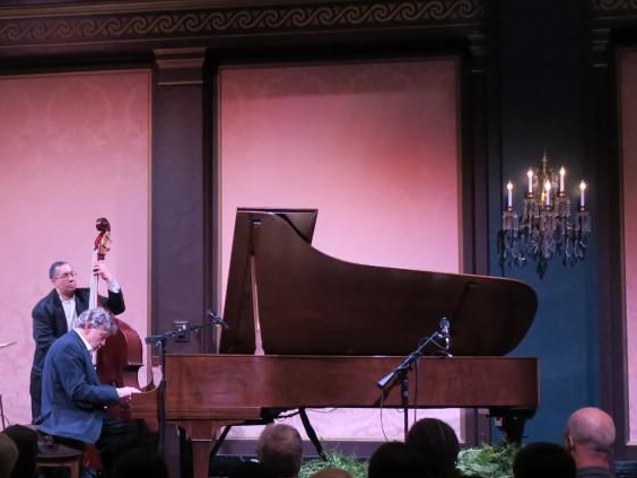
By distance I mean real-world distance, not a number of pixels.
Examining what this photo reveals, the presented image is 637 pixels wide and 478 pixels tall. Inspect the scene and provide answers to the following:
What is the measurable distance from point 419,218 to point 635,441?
6.72ft

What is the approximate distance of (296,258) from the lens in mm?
6901

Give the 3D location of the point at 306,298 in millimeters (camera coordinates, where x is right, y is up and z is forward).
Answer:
(-68, -326, 6958)

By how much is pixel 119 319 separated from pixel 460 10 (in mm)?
3155

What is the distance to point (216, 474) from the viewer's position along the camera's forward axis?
8.70 meters

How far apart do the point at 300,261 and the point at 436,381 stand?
952 millimetres

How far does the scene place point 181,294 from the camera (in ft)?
29.2

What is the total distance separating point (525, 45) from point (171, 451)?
3.66 metres

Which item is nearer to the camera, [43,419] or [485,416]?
[43,419]

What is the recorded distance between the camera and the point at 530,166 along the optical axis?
8655 mm

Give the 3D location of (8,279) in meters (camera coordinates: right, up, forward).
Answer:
(-2.27, -0.30, 9.15)

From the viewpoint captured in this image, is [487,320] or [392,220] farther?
[392,220]

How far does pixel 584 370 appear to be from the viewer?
8.49 meters

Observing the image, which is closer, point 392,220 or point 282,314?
point 282,314

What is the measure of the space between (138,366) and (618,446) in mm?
3217

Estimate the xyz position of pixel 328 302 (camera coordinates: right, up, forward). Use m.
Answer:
(0.05, -0.35, 7.00)

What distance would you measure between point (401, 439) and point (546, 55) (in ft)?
9.00

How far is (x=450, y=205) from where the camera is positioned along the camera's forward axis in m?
9.00

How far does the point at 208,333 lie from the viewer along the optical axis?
889 centimetres

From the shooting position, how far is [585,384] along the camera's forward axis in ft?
27.8

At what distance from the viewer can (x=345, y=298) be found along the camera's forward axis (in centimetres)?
701
